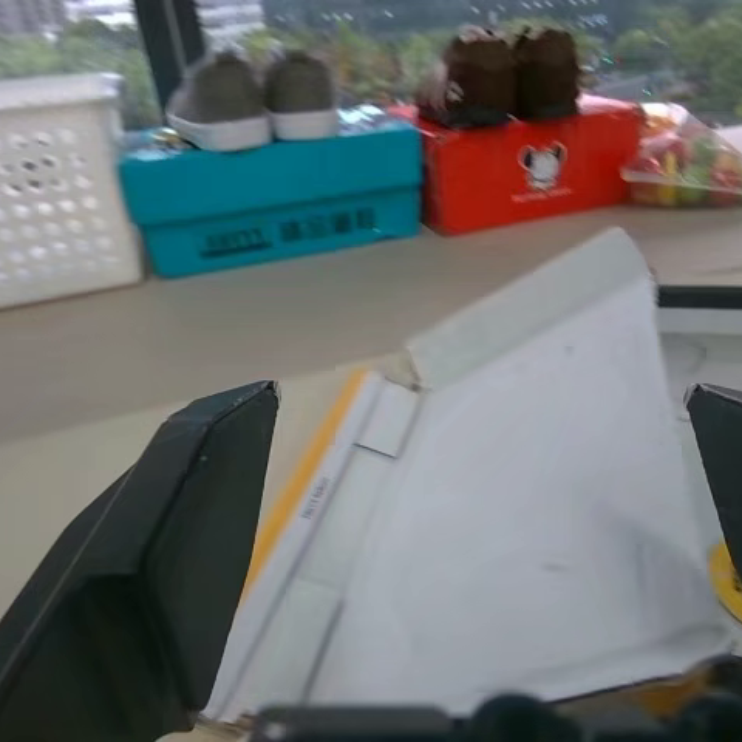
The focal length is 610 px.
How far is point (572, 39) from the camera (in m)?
0.449
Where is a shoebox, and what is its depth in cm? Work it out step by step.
Pixel: (282, 200)
Edge pixels: (131, 216), (421, 170)
Size in the image = sqrt((421 - 131)^2 + (216 - 170)^2) = 294 px
True size: about 20.1 cm
Depth = focal length * true size / size in the image = 610 * 20.1 / 294 = 41.7 cm
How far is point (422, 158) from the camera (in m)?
0.470
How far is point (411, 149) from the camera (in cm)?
43.9
